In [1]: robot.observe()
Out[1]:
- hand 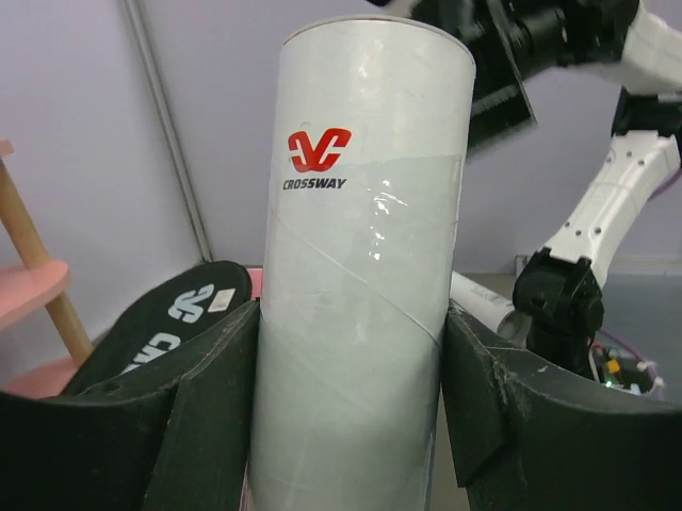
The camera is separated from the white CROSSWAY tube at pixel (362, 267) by 11 centimeters.
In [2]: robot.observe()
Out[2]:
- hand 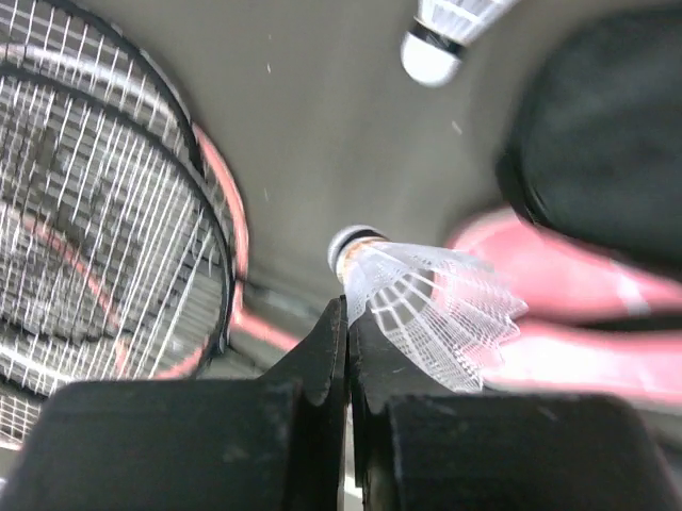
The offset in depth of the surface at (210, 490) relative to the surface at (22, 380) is -25 centimeters.
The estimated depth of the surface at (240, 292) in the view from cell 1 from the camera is 76 centimeters.
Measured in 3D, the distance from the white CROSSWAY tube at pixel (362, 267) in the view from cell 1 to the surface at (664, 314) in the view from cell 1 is 66 centimeters.
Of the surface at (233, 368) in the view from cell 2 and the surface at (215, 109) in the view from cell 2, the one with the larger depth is the surface at (233, 368) in the view from cell 2.
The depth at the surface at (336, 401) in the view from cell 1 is 11 centimeters.
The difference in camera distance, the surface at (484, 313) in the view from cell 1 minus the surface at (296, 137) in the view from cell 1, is 45 centimeters.
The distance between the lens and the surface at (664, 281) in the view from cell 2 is 21 centimeters.
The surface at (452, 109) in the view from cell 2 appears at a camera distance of 22 centimeters.
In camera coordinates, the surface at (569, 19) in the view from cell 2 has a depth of 20 centimeters.
